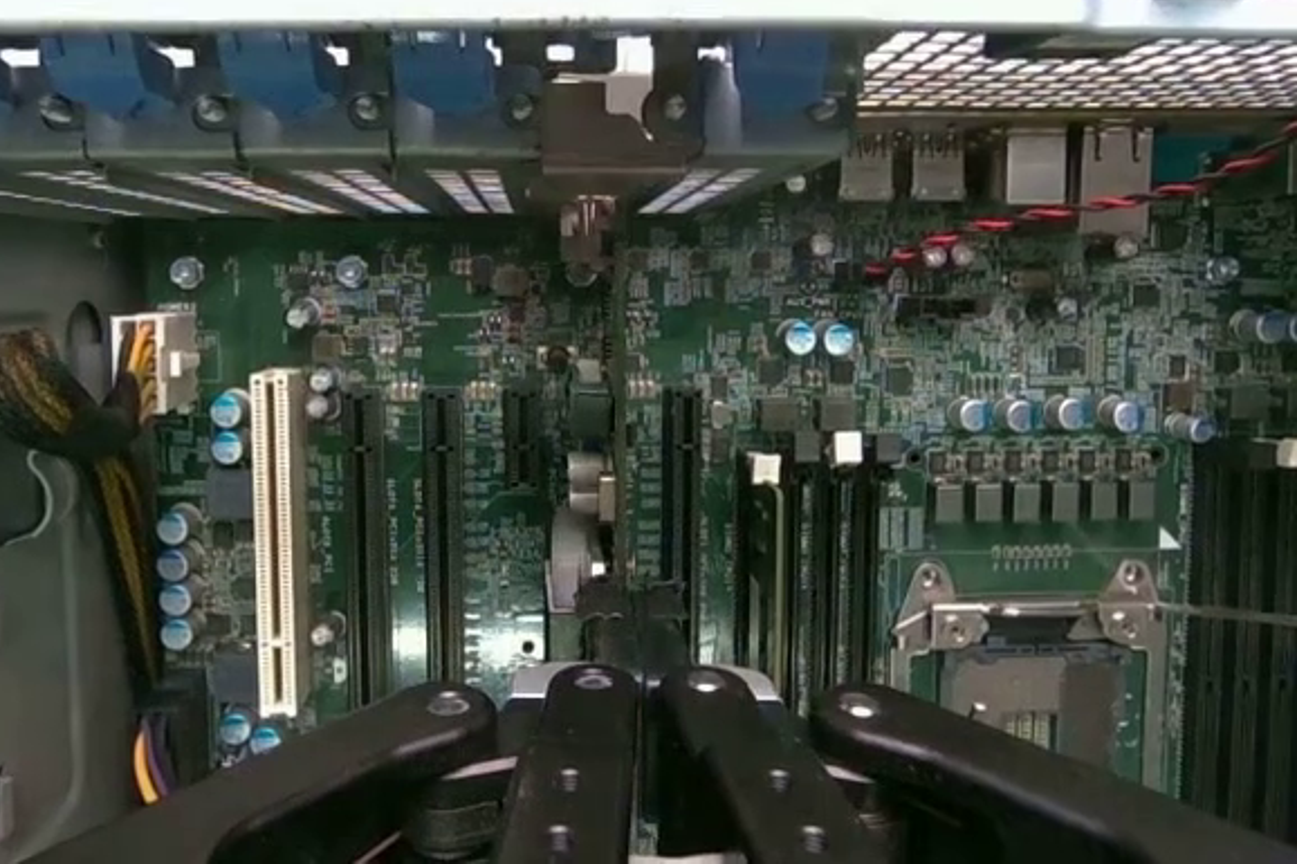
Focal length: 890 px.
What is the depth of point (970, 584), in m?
0.233
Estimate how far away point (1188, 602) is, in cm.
23.6
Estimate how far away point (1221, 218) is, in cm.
23.2
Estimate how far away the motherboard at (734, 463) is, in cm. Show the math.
Actual size ≈ 27.8 cm
Edge pixels: (158, 447), (1219, 477)
Apparent size = √((1219 - 158)² + (477 - 447)²) = 1061 px
Distance = focal length · actual size / apparent size = 890 · 27.8 / 1061 = 23.3 cm
